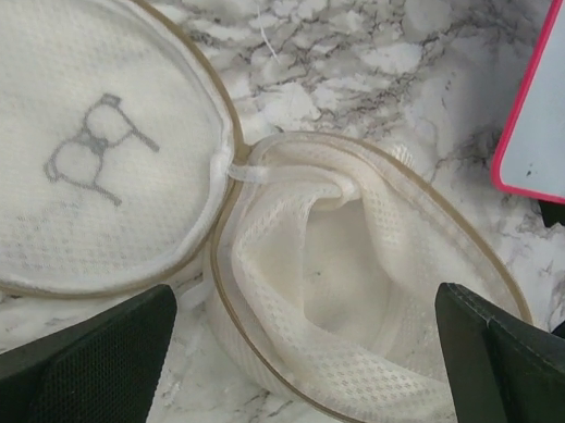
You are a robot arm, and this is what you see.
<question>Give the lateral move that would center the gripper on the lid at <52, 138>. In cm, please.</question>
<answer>left 12.5 centimetres</answer>
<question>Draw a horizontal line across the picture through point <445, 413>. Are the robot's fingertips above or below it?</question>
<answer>above</answer>
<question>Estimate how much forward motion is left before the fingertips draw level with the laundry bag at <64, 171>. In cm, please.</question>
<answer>9.0 centimetres</answer>
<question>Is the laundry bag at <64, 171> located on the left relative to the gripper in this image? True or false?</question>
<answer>true</answer>
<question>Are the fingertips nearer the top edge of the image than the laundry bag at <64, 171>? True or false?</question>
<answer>false</answer>
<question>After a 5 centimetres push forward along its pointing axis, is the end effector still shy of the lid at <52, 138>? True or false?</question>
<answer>true</answer>
